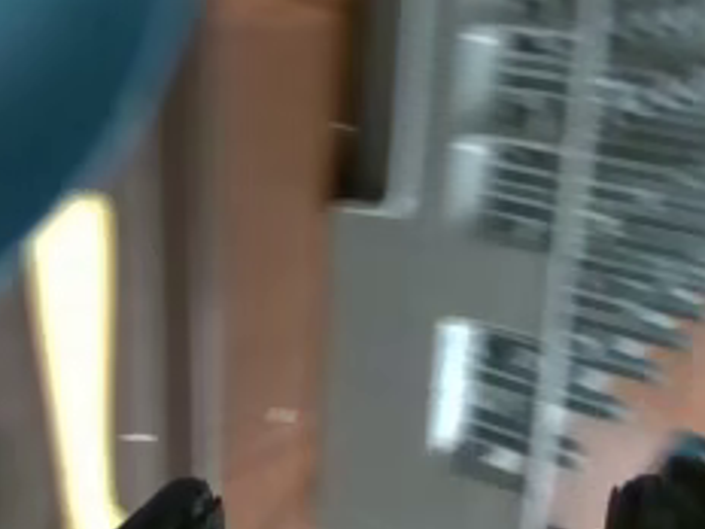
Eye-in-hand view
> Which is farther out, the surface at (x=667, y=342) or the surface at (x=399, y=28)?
the surface at (x=667, y=342)
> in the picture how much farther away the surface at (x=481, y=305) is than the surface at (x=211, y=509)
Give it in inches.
10.5 in
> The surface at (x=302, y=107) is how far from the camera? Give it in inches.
14.4 in
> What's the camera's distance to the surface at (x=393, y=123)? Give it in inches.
14.3 in
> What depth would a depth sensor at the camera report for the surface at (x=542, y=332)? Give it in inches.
13.8 in
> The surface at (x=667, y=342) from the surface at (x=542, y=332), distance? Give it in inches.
10.3 in
